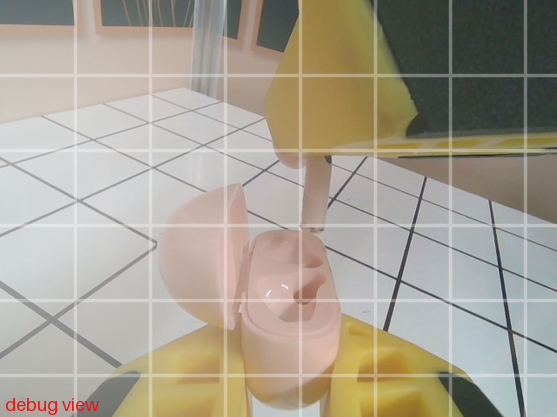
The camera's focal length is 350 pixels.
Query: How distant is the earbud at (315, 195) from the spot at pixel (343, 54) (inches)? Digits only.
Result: 1.3
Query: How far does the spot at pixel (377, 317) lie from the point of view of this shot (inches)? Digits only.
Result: 11.1
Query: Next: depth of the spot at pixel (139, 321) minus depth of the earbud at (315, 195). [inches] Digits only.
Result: 5.9
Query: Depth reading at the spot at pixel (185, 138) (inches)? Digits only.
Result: 19.5
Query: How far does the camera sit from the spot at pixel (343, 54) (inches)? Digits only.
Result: 2.3
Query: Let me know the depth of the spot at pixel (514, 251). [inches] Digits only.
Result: 16.3
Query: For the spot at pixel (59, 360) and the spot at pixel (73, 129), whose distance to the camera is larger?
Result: spot at pixel (73, 129)
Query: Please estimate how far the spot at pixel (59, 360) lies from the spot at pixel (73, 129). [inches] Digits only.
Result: 13.7
